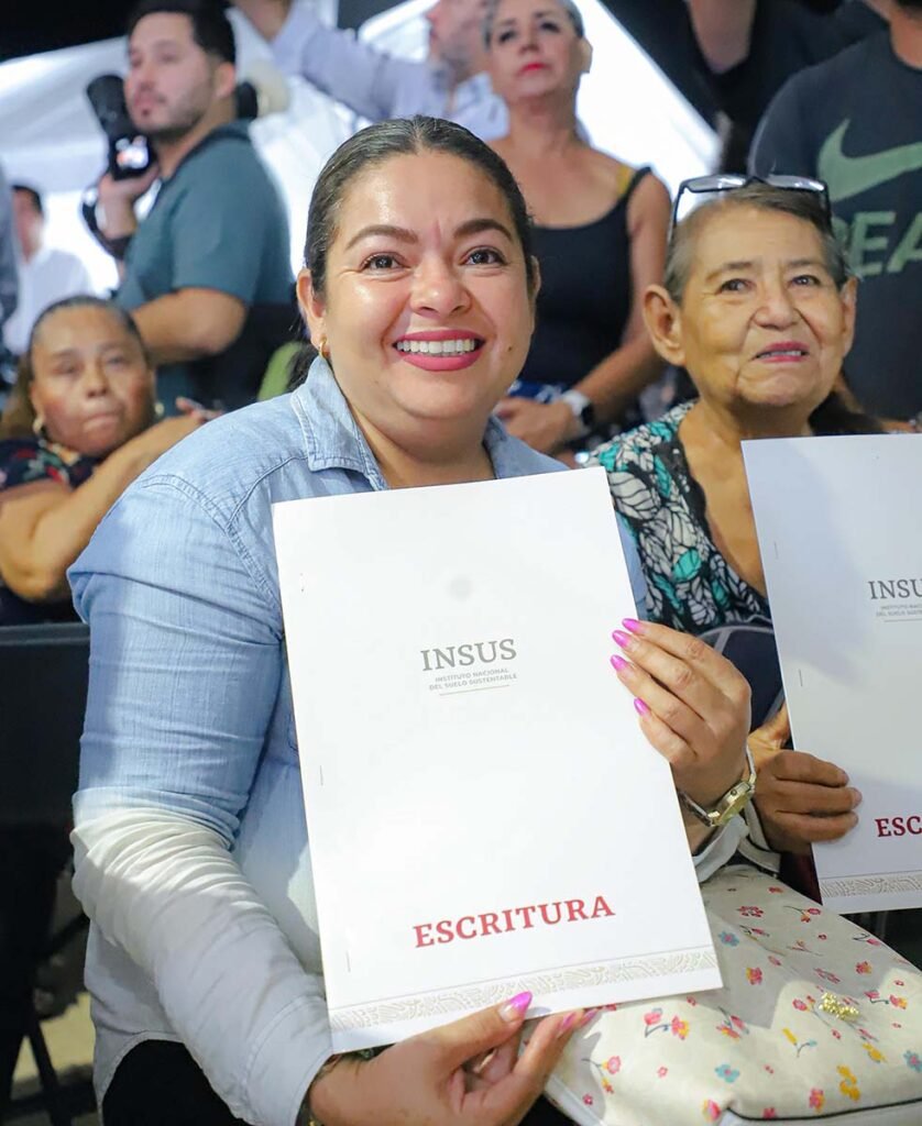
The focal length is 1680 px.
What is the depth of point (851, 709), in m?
1.299
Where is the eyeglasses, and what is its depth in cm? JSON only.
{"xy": [742, 183], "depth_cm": 159.3}
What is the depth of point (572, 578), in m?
1.099
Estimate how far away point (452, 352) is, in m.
1.167
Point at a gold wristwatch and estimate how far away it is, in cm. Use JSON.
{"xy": [726, 801], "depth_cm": 111.8}
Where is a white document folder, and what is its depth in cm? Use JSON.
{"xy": [476, 758], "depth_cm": 105.3}
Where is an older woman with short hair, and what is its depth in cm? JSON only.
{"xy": [748, 388], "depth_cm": 160.6}
